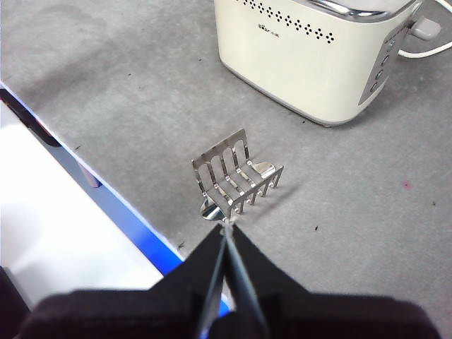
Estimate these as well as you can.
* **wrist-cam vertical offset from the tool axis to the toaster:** 6.0 centimeters up.
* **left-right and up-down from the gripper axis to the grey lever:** 21.8 centimeters right, 8.8 centimeters up.
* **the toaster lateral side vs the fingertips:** Right.
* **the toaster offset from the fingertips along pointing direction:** 27.0 centimeters.
